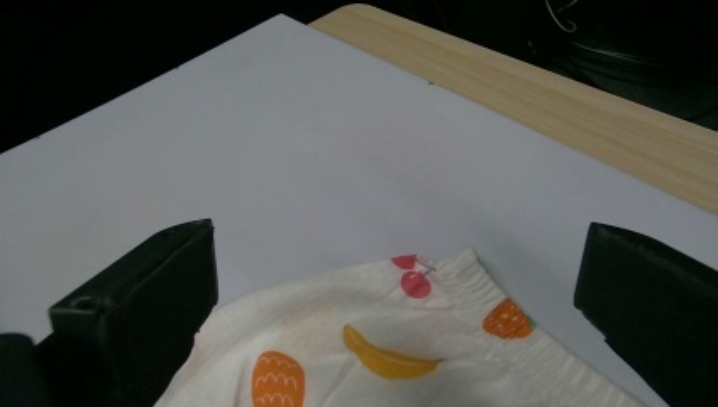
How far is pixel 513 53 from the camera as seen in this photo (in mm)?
1253

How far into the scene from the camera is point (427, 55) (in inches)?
13.75

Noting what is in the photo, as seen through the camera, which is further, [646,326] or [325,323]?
[325,323]

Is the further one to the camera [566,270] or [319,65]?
[319,65]

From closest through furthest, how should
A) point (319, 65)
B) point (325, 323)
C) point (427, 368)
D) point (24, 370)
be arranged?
1. point (24, 370)
2. point (427, 368)
3. point (325, 323)
4. point (319, 65)

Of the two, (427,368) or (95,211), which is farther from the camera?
(95,211)

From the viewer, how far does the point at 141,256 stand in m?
0.069

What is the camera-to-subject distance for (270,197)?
230 mm

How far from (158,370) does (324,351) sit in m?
0.108

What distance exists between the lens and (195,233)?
7.9cm

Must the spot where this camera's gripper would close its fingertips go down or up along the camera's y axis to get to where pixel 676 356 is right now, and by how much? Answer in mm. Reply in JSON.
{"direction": "down", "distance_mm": 21}

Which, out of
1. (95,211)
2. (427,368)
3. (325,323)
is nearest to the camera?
(427,368)

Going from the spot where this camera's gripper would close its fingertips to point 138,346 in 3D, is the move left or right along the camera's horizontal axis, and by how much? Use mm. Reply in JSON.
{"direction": "left", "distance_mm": 45}

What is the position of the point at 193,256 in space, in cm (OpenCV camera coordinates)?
(-3.4, 1.1, 7.6)

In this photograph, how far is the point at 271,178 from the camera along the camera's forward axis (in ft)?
0.785

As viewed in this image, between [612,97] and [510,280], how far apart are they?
20.3 centimetres

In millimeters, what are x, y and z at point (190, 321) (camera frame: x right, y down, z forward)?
(-35, 24, 75)

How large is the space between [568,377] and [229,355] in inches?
5.64

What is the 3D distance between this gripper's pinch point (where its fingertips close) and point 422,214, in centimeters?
10.0

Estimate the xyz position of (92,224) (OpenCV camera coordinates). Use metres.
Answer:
(-0.170, 0.014, 0.233)

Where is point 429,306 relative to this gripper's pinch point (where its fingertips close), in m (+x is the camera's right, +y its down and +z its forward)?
(0.023, 0.040, 0.056)

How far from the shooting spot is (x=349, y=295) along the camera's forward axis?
17.5 cm

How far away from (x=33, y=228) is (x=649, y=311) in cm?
31.4

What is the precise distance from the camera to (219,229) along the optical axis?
0.219 meters

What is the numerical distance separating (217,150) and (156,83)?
12.3cm

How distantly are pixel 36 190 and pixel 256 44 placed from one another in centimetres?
21.3

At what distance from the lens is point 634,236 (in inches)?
3.02
